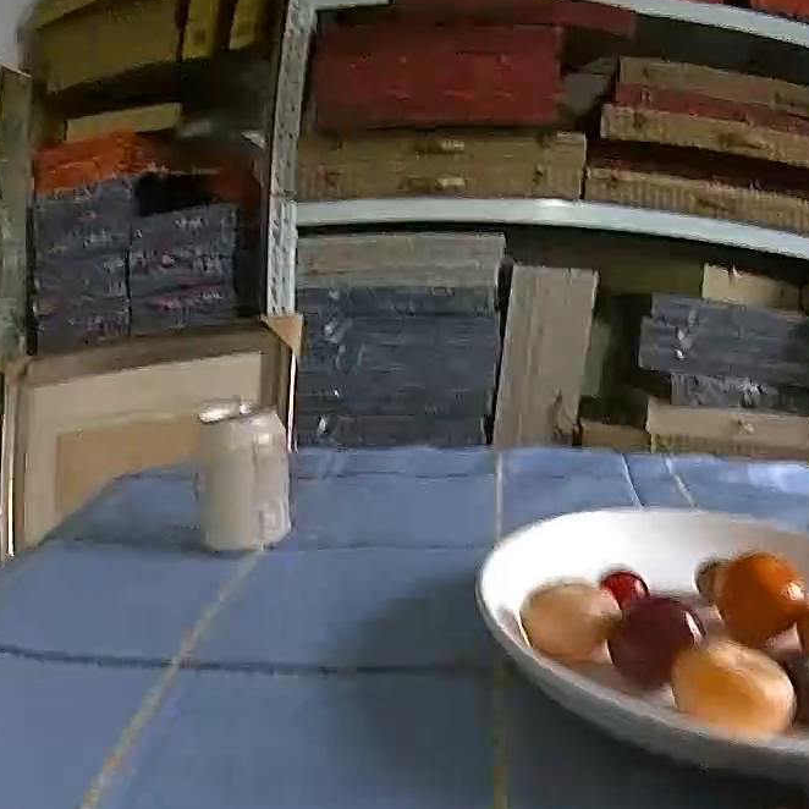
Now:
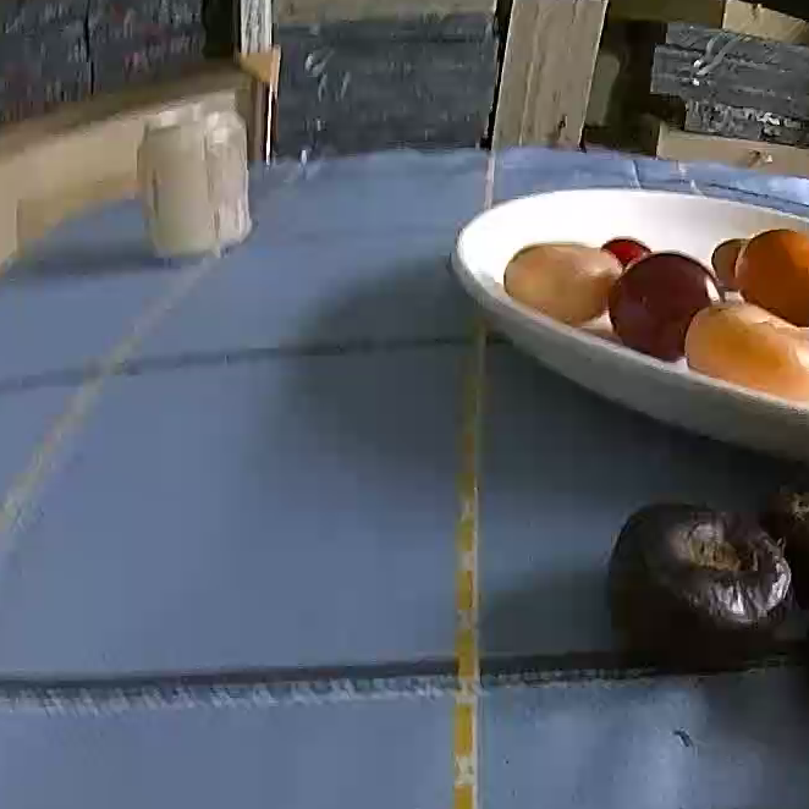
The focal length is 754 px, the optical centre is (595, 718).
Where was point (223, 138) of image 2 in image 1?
[267, 442]
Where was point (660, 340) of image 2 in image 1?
[652, 673]
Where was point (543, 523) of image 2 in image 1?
out of view
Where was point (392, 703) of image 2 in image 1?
out of view
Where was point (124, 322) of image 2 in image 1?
[184, 614]
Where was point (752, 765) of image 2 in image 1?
out of view
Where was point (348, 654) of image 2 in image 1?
out of view
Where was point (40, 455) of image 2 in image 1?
[123, 739]
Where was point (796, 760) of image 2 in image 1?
out of view
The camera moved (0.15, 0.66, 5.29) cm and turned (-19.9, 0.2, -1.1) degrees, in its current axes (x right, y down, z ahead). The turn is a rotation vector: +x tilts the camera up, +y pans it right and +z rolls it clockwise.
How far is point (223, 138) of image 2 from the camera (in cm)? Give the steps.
In image 1: (267, 442)
Lens distortion: too large to triangulate
Depth by eye ≈ 28.4 cm
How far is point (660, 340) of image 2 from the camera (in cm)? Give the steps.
In image 1: (652, 673)
Lens distortion: too large to triangulate
Depth by eye ≈ 23.7 cm
